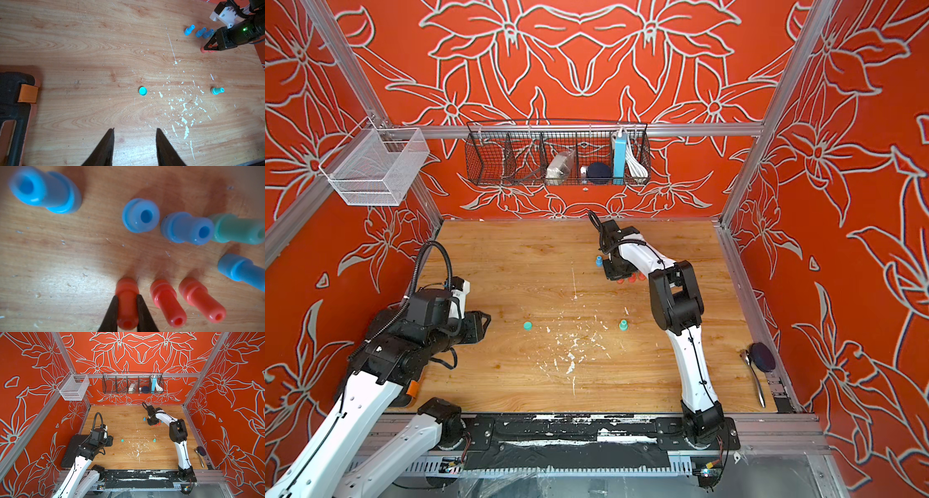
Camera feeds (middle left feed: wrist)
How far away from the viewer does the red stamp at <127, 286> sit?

around 9.6 cm

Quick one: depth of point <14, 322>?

around 10.5 cm

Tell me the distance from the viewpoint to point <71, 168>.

around 7.5 cm

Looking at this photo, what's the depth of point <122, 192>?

around 8.5 cm

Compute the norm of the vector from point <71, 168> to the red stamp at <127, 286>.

around 10.9 cm

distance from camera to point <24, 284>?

around 9.5 cm

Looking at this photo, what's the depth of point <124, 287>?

around 9.5 cm

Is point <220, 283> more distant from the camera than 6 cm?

yes

